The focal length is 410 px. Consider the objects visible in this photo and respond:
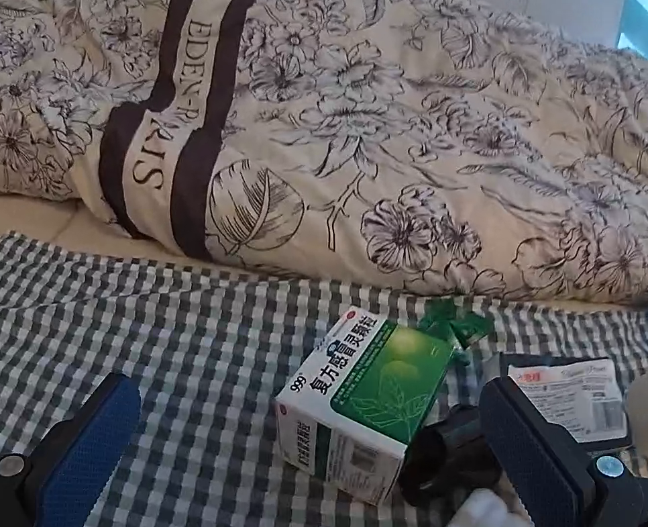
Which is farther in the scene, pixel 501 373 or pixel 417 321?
pixel 417 321

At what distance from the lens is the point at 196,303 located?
34.9 cm

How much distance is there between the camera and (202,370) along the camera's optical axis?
0.311 m

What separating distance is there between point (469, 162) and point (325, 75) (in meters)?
0.250

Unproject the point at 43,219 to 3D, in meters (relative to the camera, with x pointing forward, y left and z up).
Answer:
(0.444, 0.362, 0.056)

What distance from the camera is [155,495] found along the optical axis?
0.223 m

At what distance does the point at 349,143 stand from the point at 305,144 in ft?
0.165

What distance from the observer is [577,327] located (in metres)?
0.380

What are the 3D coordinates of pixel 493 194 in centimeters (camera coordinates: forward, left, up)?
(40.0, -17.6, 7.1)

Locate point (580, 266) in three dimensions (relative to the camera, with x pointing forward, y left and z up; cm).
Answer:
(38.1, -27.4, -0.3)

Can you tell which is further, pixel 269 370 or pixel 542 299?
pixel 542 299

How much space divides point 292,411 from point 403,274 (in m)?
0.197

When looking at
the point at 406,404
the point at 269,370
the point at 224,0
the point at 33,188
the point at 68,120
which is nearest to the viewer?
the point at 406,404

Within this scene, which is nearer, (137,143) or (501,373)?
(501,373)

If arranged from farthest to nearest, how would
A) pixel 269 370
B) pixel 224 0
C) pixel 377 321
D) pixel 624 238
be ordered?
pixel 224 0 > pixel 624 238 > pixel 269 370 > pixel 377 321

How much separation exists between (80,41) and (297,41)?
13.73 inches

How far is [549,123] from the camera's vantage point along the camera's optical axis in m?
0.512

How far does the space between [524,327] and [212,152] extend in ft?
1.152

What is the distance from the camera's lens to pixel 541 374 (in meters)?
0.273

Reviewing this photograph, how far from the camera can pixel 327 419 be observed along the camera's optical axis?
0.206 m

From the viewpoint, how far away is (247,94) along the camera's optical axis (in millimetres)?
527

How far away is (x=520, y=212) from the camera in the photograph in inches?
15.25

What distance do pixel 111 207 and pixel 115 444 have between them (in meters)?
0.360
